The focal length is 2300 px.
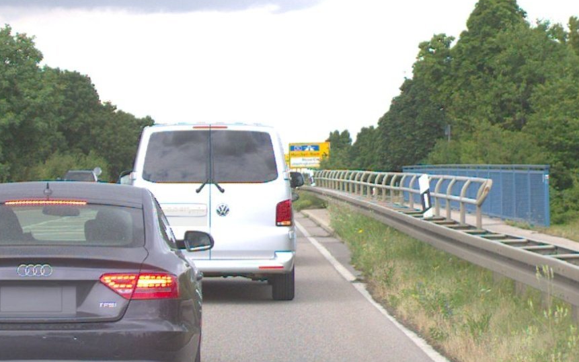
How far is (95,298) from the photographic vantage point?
12.3m

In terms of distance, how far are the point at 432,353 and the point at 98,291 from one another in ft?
20.7

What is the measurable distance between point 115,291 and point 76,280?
0.76 ft

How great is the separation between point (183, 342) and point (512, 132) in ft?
210

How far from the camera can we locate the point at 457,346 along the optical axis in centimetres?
1843

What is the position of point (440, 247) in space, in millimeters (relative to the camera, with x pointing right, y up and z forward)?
(1931, -837, 29387)

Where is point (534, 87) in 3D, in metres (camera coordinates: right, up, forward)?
(8.31, 3.14, 78.22)

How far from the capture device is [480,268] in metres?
26.4

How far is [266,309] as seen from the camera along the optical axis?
23.9m

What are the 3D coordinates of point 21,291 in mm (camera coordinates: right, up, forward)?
(-1442, -588, 12387)

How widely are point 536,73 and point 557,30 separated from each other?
168cm

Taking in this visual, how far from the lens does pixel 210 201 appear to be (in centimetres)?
2460

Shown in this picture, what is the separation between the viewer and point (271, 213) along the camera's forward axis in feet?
81.0

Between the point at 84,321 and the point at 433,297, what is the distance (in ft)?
34.8

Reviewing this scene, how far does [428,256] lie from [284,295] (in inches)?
208

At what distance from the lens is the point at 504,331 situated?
17.5 m

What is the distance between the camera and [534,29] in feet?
261

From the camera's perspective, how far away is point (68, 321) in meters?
12.4
